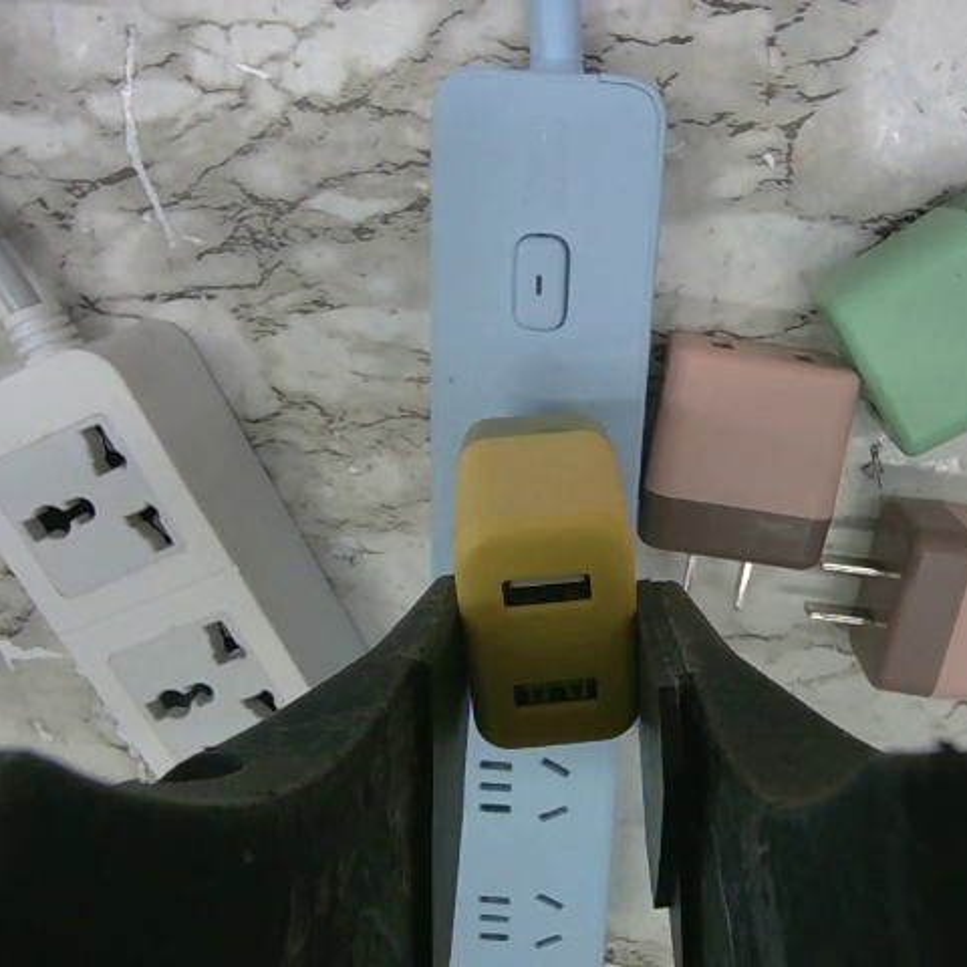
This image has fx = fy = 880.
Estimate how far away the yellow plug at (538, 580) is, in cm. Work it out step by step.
True size ≈ 2.5 cm
Edges: (457, 585), (634, 576)
Size in pixels = sqrt((634 - 457)^2 + (585 - 576)^2) = 177 px
Distance = focal length * true size / size in pixels = 880 * 2.5 / 177 = 12.4 cm
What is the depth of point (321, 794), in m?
0.065
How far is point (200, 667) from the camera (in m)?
0.199
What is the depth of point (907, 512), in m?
0.201
